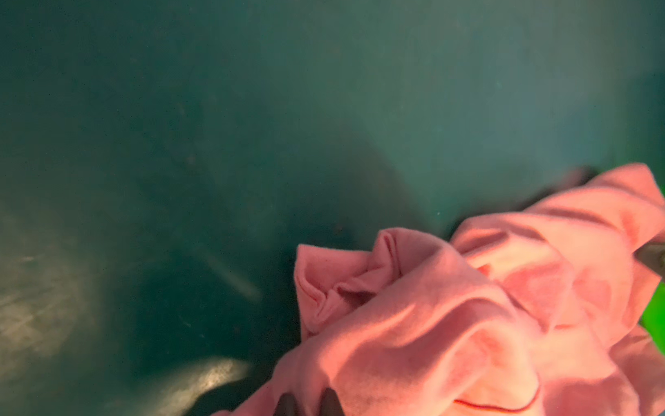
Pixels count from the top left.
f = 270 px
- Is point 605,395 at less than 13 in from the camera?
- yes
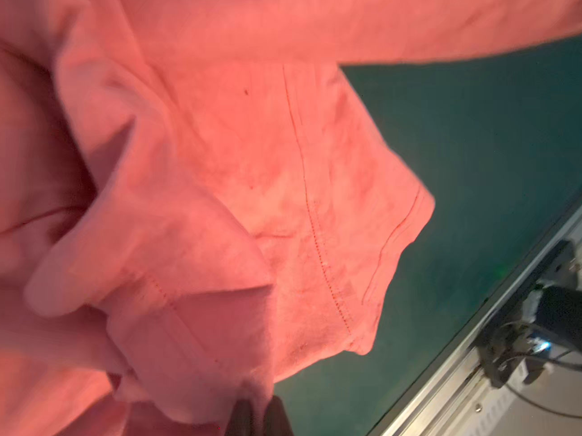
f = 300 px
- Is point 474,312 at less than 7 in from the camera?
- no
